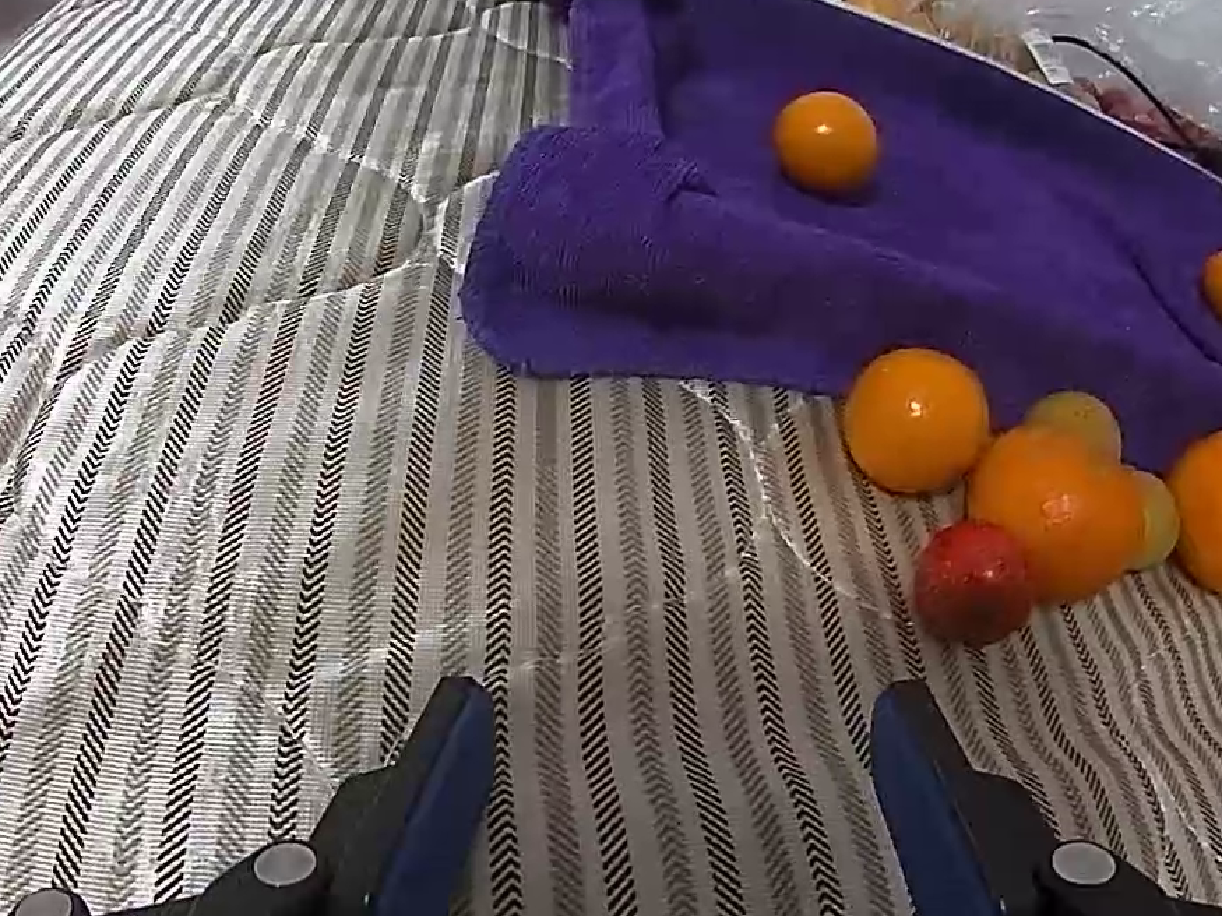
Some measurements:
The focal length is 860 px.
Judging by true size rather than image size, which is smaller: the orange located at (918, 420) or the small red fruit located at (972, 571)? The small red fruit
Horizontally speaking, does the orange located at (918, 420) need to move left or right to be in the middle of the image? Left
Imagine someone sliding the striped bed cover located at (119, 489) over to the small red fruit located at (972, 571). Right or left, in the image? Right
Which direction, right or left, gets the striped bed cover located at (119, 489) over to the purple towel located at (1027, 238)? Right
